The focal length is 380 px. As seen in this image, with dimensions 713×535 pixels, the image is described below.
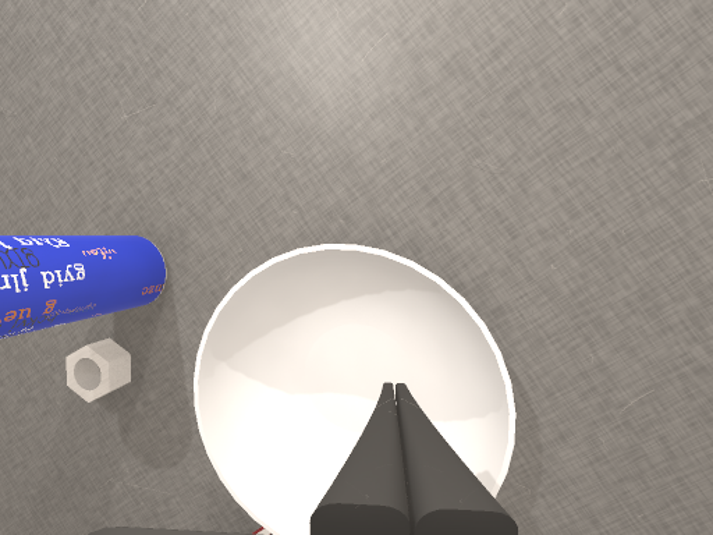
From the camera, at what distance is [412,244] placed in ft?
0.791

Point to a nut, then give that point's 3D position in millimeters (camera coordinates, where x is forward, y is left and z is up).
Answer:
[88, 371], at (296, 210, -81)

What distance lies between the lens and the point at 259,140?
0.846 ft

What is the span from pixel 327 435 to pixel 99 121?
0.937ft

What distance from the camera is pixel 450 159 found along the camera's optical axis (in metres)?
0.232

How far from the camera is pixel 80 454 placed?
31.6cm

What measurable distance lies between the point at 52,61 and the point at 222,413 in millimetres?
295

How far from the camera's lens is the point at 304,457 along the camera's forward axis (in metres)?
0.254

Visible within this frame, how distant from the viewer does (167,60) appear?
0.880 feet

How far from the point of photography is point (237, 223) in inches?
10.50

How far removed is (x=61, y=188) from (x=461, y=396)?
334mm

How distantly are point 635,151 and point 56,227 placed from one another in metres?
0.407

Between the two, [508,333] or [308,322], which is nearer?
[508,333]

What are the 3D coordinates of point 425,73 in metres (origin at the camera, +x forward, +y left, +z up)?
(0.231, -0.042, 0.119)

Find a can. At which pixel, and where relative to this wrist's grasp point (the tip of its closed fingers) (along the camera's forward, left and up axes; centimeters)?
(74, 279), offset (7.7, 16.9, 3.5)

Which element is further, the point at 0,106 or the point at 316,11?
the point at 0,106

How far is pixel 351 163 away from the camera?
0.245 m

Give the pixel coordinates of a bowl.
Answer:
(329,369)

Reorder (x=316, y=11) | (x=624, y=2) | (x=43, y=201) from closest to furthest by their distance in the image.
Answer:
(x=624, y=2), (x=316, y=11), (x=43, y=201)

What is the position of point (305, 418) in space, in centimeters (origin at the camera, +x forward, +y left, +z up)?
(26.2, 3.5, -10.5)
